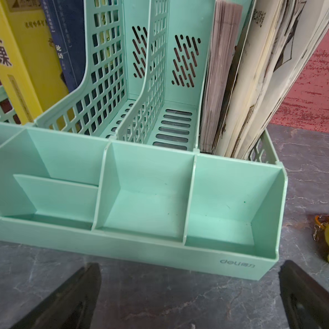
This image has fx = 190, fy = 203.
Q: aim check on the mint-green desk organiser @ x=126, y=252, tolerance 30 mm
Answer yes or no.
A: No.
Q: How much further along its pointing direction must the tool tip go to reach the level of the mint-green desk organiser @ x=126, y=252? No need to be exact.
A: Around 6 cm forward.
